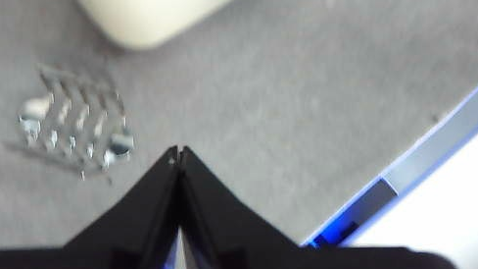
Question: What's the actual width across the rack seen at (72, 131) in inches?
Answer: Around 4.6 in

